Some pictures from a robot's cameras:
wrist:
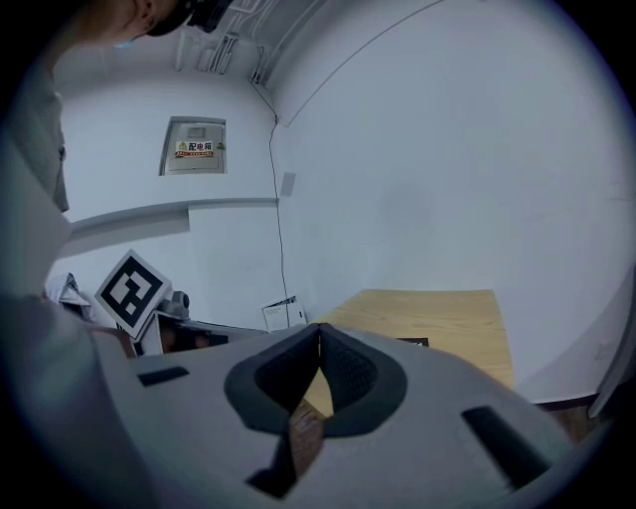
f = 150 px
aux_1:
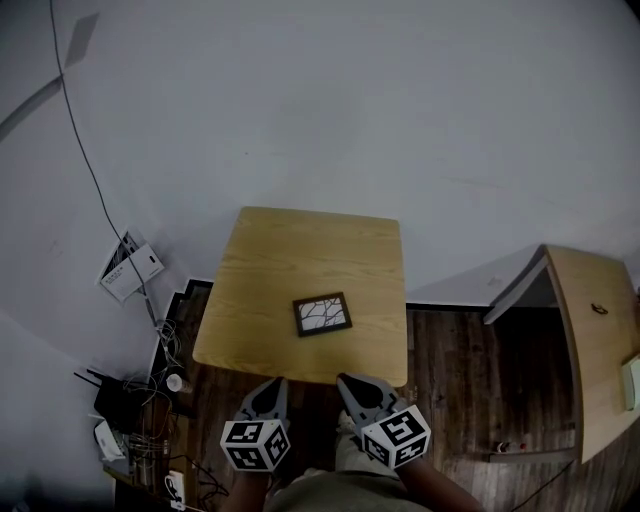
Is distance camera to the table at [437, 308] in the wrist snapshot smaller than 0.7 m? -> yes
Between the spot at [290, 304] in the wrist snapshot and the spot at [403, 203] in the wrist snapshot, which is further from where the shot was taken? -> the spot at [290, 304] in the wrist snapshot
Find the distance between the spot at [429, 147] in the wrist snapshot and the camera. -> 0.437 m
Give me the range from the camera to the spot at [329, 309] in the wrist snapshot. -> 1.060 m
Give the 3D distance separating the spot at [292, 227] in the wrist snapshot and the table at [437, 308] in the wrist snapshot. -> 1.074 m
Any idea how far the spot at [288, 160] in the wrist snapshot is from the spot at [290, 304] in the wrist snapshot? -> 1.094 m
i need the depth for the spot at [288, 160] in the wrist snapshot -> 1.066 m
